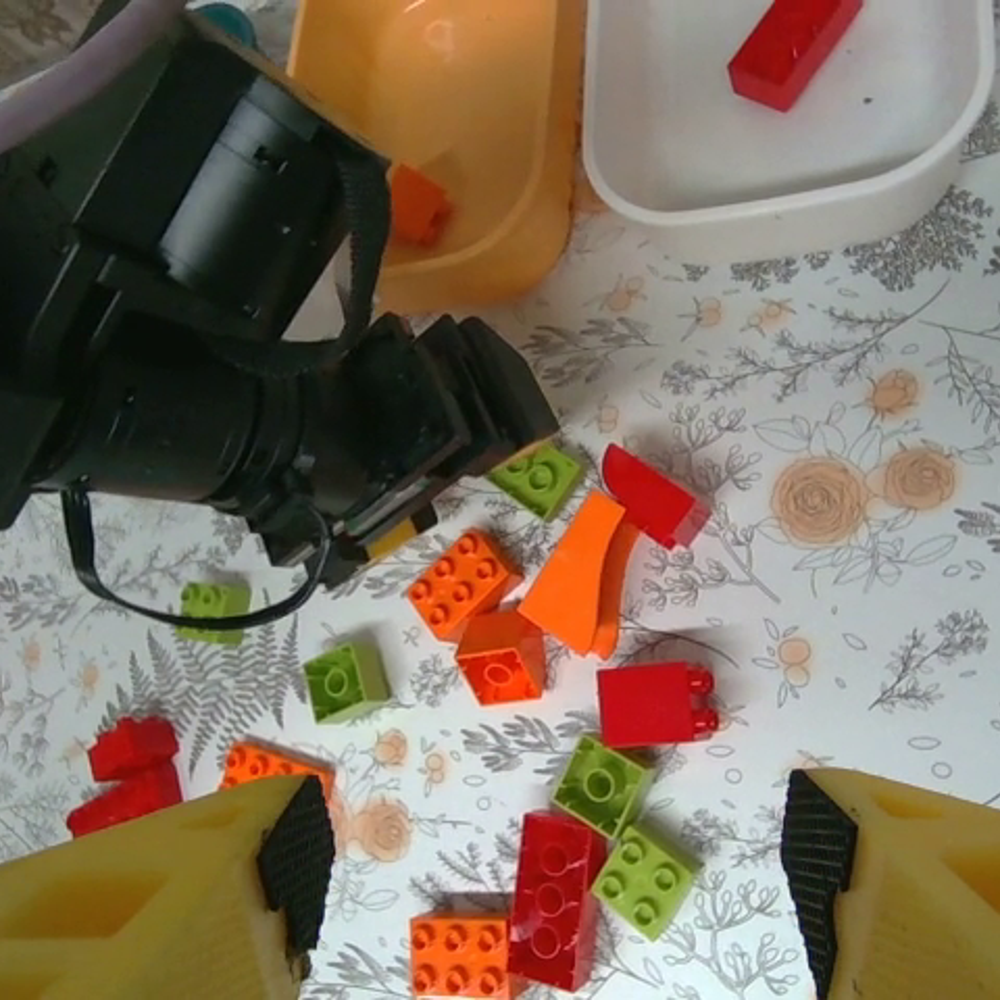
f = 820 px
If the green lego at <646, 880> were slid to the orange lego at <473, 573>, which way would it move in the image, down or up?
Up

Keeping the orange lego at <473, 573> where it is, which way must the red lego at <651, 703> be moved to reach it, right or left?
Left

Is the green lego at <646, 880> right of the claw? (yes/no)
Yes

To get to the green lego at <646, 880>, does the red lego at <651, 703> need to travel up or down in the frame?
Down

